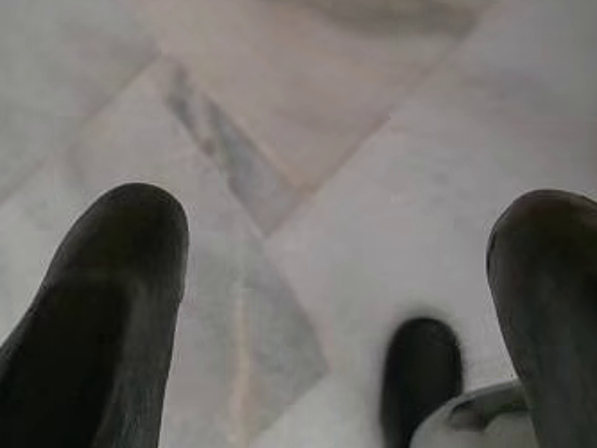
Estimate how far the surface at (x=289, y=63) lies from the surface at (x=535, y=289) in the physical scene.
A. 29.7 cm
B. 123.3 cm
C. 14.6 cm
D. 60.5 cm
D
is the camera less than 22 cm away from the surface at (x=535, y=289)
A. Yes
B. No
A
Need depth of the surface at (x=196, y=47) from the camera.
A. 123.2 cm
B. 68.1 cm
B
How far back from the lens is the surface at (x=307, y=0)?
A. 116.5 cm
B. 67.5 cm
B
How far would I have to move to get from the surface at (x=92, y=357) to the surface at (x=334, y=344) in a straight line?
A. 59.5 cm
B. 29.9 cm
A
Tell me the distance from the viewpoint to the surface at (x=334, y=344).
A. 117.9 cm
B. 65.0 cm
B
